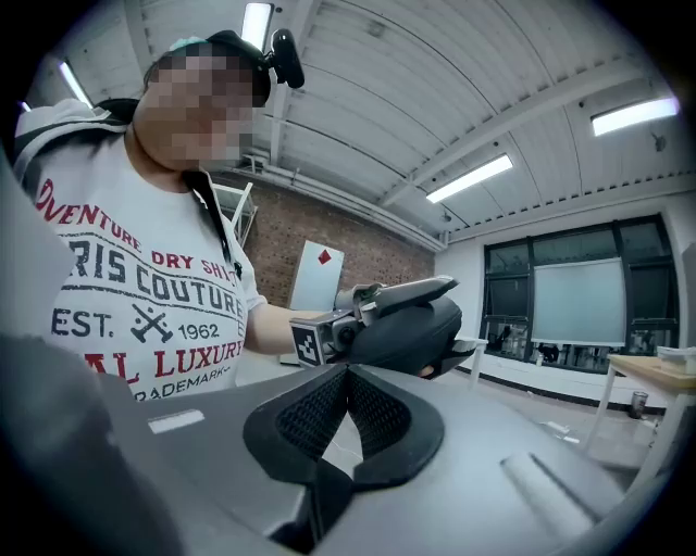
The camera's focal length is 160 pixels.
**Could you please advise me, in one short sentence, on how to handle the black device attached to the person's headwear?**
Please hold it gently by its body and avoid knocking it or pulling on its mount.

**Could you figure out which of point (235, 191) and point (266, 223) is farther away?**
point (266, 223)

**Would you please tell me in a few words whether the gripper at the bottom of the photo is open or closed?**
Closed, with its tips touching.

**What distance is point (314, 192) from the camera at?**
8.3 ft

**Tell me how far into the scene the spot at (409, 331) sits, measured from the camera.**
0.4 ft

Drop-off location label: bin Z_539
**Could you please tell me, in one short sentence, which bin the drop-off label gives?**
The drop-off label gives bin Z_539.

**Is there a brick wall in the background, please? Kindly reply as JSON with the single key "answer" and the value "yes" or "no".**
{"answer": "yes"}

